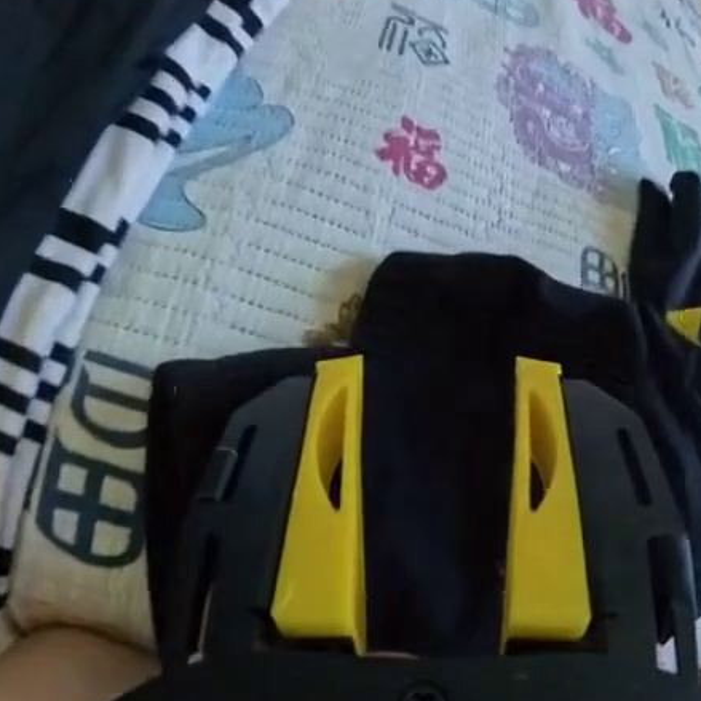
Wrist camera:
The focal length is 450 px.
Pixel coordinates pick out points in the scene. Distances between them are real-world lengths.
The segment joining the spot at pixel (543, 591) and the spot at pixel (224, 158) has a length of 0.230 m.
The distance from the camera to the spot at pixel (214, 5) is 0.186 m.
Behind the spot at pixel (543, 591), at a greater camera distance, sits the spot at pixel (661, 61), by 0.356 m.
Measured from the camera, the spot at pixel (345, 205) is 0.230 m away.
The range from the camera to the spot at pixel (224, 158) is 0.219 m.
